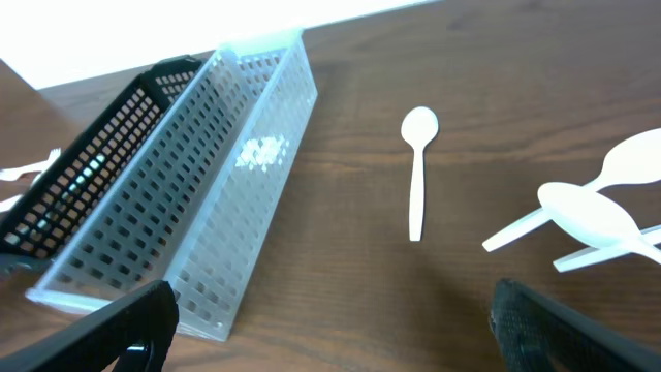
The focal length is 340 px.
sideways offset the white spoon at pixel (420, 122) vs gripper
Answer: Right 9.6 centimeters.
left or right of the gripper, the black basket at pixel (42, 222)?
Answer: Left.
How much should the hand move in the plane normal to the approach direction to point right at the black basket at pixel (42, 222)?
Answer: Left 31.6 centimeters, down 11.9 centimeters.
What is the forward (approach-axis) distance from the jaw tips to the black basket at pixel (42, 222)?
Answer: 24.2 centimeters.
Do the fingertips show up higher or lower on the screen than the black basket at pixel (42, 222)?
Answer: Lower.
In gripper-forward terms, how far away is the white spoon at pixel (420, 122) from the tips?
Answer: 27.6 centimeters.
